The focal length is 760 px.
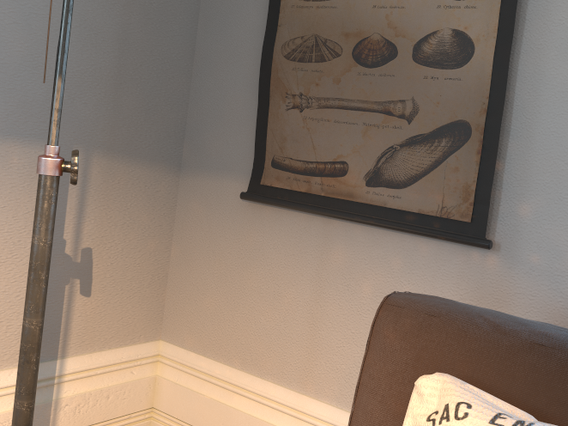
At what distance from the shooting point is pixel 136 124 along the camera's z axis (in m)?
2.32

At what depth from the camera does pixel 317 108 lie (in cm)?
212

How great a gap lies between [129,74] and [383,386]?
133 centimetres

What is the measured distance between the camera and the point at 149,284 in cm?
248

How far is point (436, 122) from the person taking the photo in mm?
1901

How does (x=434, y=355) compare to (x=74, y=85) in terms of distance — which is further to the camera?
(x=74, y=85)

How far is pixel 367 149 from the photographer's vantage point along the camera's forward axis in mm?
2030

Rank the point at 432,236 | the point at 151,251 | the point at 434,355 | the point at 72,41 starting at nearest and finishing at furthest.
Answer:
the point at 434,355 → the point at 432,236 → the point at 72,41 → the point at 151,251

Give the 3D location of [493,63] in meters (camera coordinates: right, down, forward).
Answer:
(0.50, -0.36, 1.81)

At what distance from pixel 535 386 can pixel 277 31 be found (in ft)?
4.44

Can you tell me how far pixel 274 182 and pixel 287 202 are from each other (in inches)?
3.3

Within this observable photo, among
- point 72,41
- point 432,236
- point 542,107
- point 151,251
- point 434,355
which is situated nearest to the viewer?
point 434,355

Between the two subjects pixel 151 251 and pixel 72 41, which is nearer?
pixel 72 41

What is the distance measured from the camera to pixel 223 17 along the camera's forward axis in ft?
7.82

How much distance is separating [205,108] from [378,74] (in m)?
0.66

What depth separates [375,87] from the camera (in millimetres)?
2005

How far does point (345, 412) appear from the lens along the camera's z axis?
2.11m

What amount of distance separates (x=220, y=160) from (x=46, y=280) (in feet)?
4.07

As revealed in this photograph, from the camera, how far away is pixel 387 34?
198 cm

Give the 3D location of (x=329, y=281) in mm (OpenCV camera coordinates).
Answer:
(126, 191, 2150)

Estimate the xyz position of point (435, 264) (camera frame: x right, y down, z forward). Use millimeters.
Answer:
(386, 132, 1951)

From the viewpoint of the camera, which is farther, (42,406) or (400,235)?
(42,406)

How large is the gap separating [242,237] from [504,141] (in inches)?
34.2
